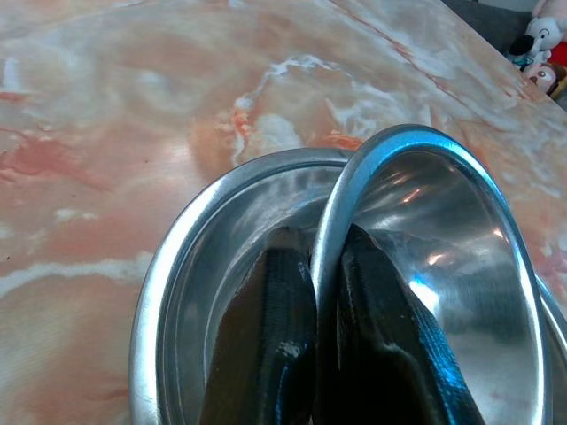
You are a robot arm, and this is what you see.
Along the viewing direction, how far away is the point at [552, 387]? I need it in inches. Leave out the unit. 5.5
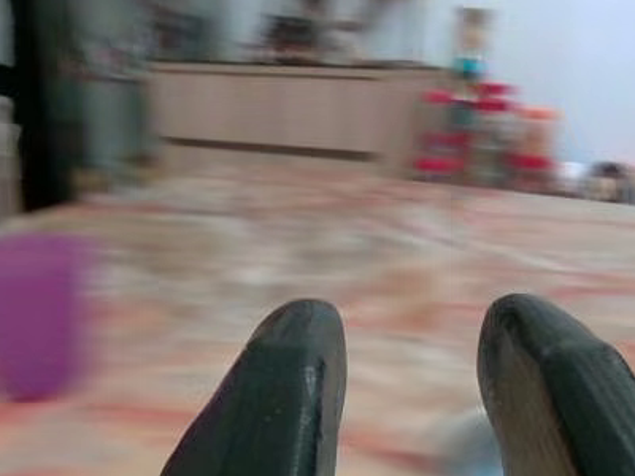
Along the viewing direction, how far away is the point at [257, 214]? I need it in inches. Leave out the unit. 32.5
